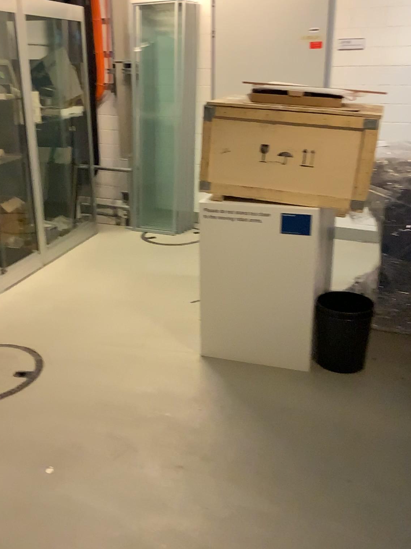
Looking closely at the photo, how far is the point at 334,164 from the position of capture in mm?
2699

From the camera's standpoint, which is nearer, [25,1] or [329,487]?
[329,487]

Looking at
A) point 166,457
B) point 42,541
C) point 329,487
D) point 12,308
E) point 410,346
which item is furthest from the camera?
point 12,308

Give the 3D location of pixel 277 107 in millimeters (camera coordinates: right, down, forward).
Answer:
(347, -800, 2743)

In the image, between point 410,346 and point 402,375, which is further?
point 410,346

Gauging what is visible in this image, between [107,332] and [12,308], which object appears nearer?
[107,332]

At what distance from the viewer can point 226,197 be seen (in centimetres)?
290

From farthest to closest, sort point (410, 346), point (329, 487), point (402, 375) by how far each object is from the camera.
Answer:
point (410, 346) > point (402, 375) > point (329, 487)

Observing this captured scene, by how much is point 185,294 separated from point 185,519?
2.09m

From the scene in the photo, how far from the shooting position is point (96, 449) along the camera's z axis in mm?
2441

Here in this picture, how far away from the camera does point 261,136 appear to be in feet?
9.08

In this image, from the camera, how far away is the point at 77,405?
275 centimetres

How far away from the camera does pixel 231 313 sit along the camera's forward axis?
10.1ft

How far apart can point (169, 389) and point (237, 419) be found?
41cm

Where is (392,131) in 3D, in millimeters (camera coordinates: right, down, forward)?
(1567, -1200, 4847)

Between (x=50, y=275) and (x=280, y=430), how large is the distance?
245 cm

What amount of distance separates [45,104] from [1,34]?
600 mm

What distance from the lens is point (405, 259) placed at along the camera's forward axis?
331cm

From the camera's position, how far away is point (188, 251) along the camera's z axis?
496 centimetres

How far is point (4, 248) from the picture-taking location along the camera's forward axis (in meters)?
4.20

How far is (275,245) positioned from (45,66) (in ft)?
9.13

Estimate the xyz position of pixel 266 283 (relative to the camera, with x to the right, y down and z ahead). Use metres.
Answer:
(0.31, 0.05, 2.95)

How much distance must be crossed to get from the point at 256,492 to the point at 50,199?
343 cm
